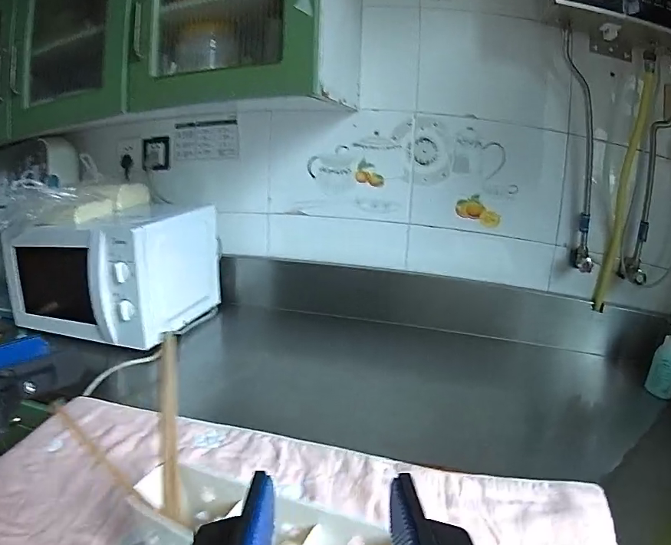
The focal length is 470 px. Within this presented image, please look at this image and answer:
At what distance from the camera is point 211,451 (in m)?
0.560

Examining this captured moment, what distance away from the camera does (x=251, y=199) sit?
1.115 metres

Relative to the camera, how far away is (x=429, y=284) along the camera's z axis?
1.040 m

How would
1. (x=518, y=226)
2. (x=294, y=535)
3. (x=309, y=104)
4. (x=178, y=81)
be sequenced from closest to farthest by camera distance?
1. (x=294, y=535)
2. (x=178, y=81)
3. (x=309, y=104)
4. (x=518, y=226)

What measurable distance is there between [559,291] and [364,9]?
2.492 feet

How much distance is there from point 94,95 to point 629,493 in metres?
1.122

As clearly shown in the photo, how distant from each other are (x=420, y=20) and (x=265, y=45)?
0.364 meters

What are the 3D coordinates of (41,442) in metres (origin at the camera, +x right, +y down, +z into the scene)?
(-0.420, 0.221, 0.542)

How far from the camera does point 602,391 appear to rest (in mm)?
792

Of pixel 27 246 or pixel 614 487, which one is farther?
pixel 27 246

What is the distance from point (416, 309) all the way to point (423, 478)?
566mm

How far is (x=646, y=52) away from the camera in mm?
745

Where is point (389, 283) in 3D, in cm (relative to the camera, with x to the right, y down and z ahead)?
(12.2, 2.3, 106.3)

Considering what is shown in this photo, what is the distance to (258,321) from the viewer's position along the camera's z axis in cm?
105.8

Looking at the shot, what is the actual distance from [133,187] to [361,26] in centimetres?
63.9

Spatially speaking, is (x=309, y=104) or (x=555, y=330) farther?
(x=555, y=330)

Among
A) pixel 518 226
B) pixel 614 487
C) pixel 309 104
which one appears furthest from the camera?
pixel 518 226

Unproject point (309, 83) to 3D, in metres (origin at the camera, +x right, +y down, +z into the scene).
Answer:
(-0.039, -0.300, 0.701)

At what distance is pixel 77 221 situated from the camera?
0.878 metres

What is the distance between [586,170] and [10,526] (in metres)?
1.154

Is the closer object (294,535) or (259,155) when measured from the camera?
(294,535)

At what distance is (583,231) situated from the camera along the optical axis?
3.009 ft

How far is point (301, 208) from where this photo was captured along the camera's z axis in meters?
1.093
